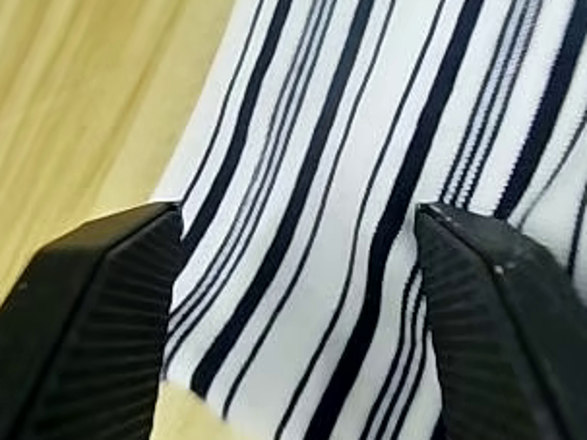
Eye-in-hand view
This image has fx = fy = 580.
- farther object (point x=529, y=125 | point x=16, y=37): Point x=16, y=37.
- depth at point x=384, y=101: 4.2 in.
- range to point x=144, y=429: 3.4 in.
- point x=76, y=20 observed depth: 6.5 in.
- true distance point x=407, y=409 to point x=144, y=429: 1.6 in.
